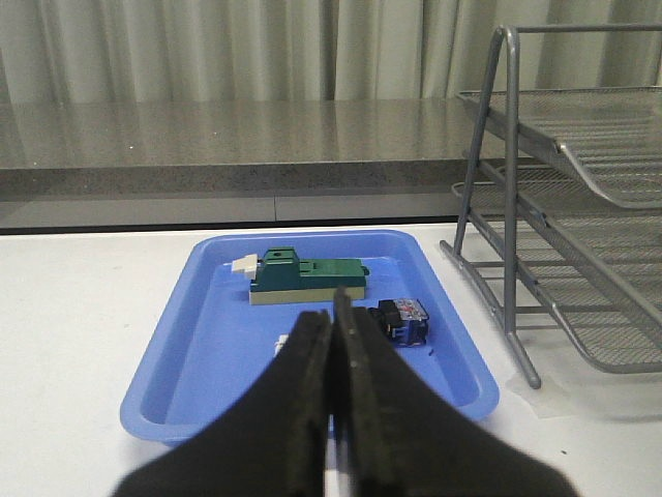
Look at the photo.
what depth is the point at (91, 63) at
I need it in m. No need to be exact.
Roughly 1.2 m

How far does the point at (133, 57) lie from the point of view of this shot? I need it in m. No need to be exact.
Roughly 1.2 m

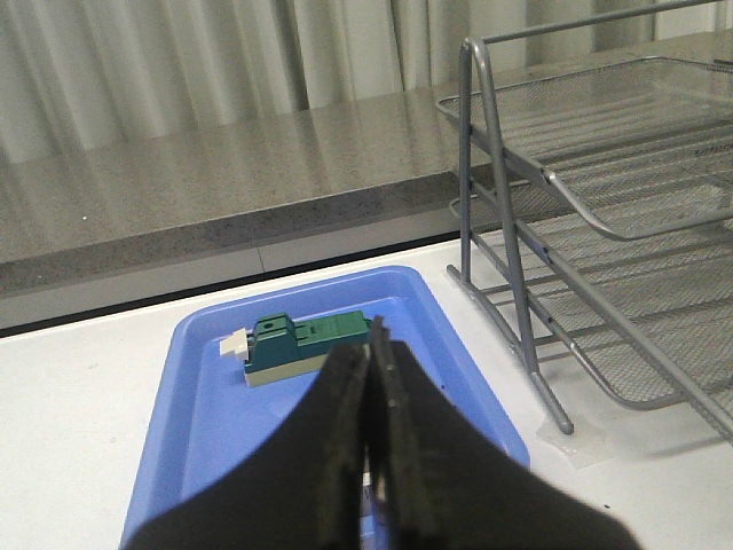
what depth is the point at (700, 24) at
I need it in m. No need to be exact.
Roughly 1.3 m

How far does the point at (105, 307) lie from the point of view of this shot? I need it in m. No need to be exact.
Roughly 0.7 m

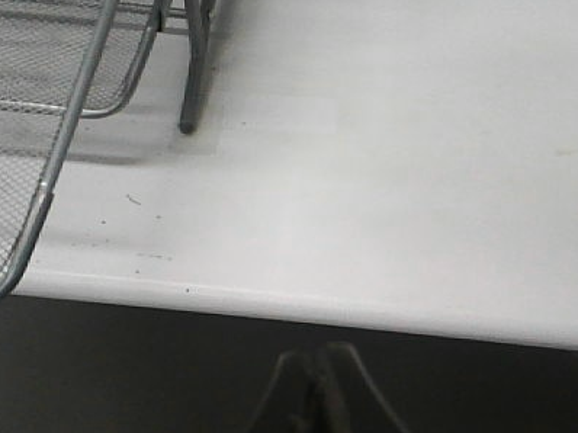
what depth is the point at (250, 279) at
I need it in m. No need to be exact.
Roughly 0.4 m

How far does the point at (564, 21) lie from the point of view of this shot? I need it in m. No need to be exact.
Roughly 0.5 m

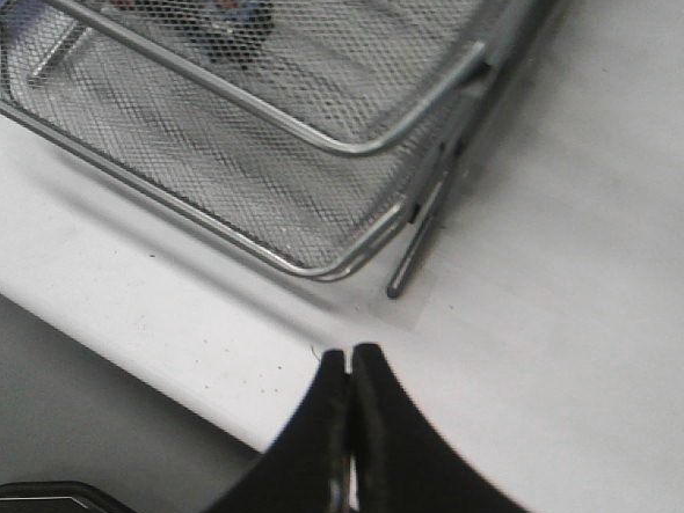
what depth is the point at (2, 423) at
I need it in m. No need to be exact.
Roughly 1.0 m

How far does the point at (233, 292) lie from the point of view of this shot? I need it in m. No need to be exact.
Roughly 0.3 m

